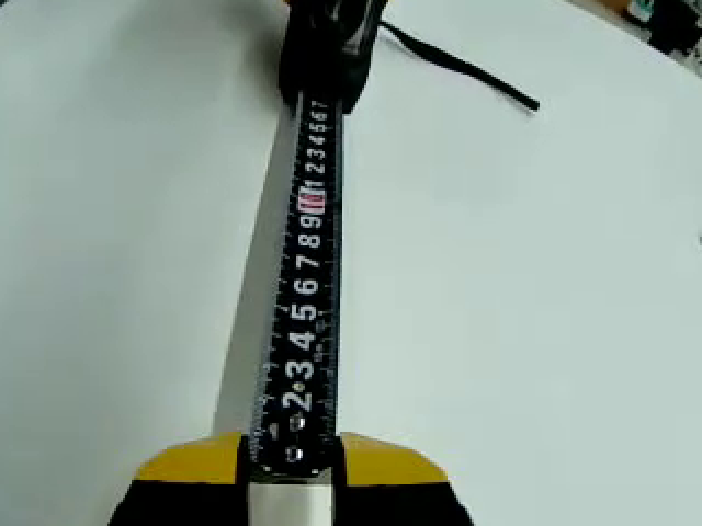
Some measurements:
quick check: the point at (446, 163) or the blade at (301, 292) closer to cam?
Measured from the camera, the closer of the point at (446, 163) and the blade at (301, 292) is the blade at (301, 292).
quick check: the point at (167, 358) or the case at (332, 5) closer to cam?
Measured from the camera, the closer of the point at (167, 358) and the case at (332, 5) is the point at (167, 358).
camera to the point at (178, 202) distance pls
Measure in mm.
The camera is separated from the point at (178, 202) by 184 mm.
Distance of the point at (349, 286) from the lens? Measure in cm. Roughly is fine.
The point at (349, 286) sits 19 cm from the camera.
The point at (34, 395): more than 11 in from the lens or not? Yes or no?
no
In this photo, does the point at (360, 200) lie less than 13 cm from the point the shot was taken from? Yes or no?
no
